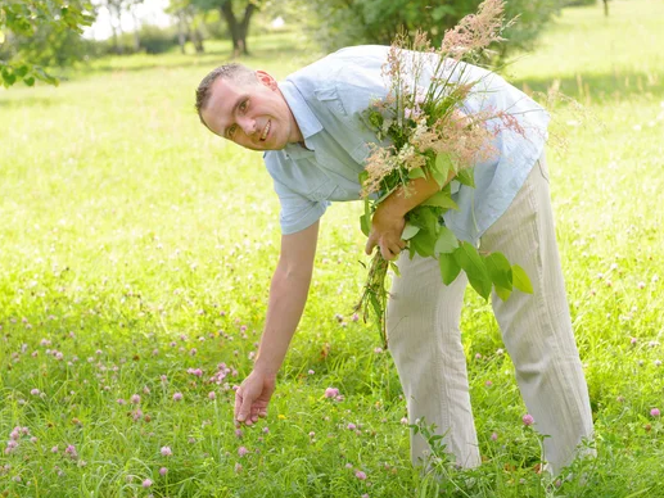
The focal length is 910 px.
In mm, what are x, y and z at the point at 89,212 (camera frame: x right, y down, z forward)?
(-2197, -331, 8228)

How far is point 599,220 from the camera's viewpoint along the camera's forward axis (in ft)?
19.6

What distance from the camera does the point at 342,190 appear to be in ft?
9.79

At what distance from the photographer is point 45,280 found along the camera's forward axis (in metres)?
5.96

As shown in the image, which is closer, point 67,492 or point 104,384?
point 67,492

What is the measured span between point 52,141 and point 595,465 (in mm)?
11848

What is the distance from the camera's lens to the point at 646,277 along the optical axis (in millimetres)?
4920

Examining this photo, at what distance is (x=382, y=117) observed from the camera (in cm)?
272

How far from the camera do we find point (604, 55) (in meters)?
20.1

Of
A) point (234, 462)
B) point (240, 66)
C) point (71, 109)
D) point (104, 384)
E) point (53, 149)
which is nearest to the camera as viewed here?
point (240, 66)

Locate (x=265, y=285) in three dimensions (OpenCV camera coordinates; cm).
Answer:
(-40, 22, 547)

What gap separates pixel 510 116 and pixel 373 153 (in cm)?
42

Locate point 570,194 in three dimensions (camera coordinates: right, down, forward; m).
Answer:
(1.80, -0.41, 6.90)

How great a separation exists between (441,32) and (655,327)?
1203 cm

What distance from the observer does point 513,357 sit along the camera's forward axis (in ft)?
10.1

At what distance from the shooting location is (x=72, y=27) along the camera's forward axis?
5.25 m

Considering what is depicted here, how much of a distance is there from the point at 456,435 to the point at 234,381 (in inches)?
51.9

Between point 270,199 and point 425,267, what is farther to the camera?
point 270,199

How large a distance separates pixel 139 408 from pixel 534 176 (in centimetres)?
180

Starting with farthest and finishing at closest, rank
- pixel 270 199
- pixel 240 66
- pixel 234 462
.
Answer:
pixel 270 199 > pixel 234 462 > pixel 240 66

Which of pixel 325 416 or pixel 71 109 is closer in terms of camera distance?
pixel 325 416

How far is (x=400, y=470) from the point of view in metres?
3.22

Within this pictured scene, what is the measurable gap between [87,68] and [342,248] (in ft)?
103
